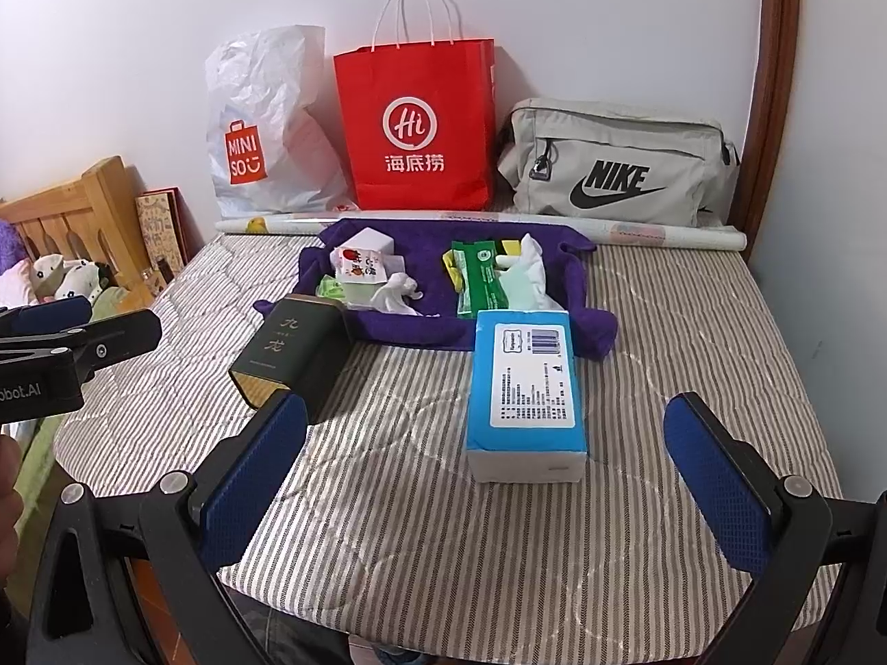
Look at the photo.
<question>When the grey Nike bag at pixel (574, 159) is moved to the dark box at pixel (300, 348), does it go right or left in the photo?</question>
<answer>Left</answer>
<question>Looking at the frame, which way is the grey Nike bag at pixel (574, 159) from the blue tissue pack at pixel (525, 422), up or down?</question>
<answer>Up</answer>
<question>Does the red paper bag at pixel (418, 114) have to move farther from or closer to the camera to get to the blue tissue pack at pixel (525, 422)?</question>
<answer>Closer</answer>
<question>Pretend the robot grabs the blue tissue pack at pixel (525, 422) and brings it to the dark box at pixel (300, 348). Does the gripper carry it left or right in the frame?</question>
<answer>Left</answer>
